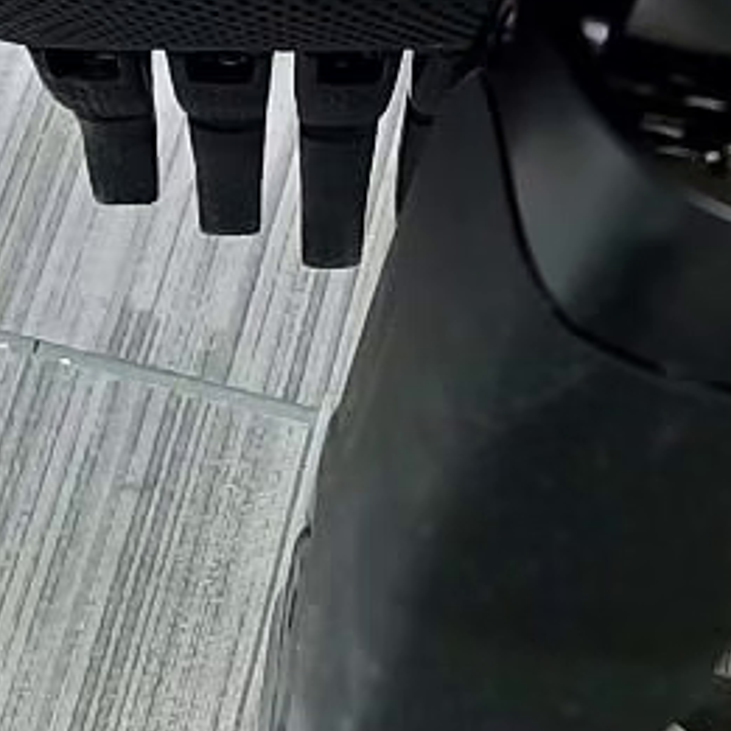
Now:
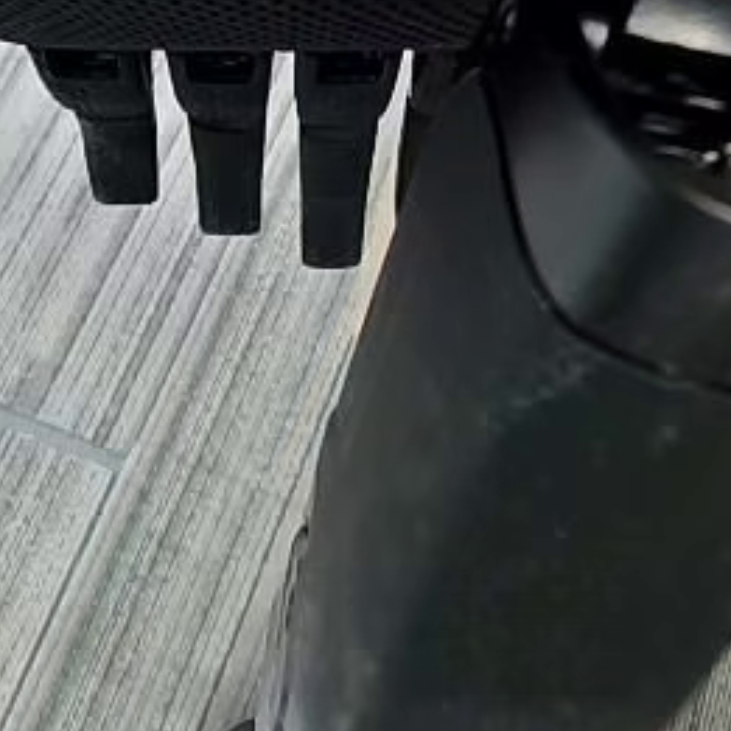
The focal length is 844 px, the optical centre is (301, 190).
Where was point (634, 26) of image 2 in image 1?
on the gripper
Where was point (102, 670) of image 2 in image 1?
hidden
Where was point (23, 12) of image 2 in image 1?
on the gripper
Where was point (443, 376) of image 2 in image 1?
on the gripper
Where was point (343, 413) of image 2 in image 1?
on the gripper
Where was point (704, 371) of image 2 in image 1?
on the gripper
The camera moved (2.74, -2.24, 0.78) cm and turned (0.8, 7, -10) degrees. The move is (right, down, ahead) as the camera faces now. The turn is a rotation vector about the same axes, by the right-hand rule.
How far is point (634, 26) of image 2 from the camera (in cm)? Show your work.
Same point in image 1: it moves with the camera, so can't triangulate
Estimated depth ≈ 5.9 cm
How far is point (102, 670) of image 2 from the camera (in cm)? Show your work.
Same point in image 1: hidden, so can't triangulate
Estimated depth ≈ 47.0 cm
